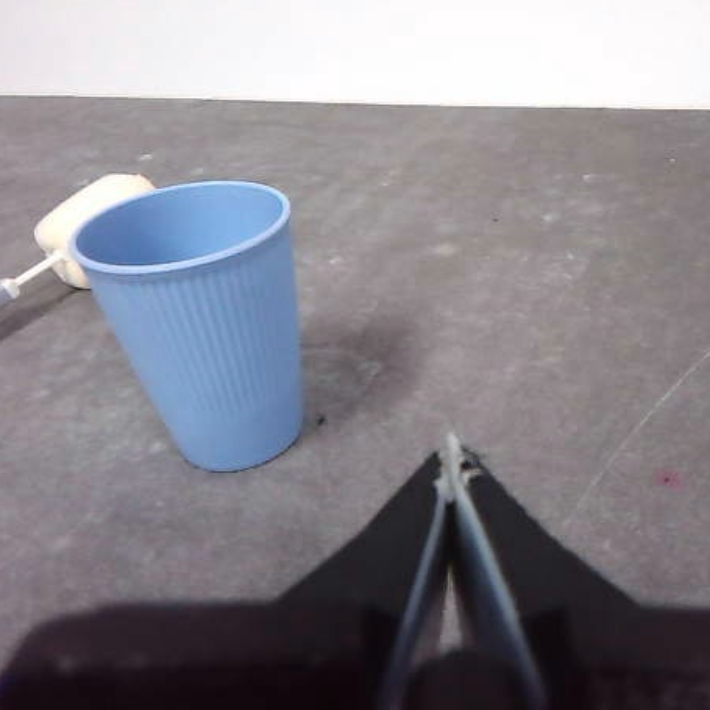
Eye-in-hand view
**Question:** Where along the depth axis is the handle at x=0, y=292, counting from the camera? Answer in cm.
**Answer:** It's roughly 42.6 centimetres from the lens.

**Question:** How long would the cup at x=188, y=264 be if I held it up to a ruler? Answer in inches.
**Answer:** 4.9 inches end to end.

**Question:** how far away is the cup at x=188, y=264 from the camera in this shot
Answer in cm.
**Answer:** I'd say 24.6 centimetres.

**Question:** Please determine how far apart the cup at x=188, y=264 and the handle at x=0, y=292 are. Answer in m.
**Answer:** Straight line: 0.254 metres.

